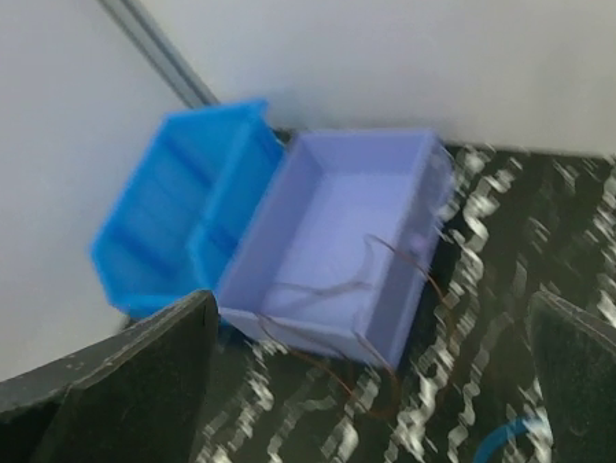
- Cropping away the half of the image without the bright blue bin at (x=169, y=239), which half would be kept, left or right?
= left
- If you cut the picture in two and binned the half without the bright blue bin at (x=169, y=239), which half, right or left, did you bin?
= right
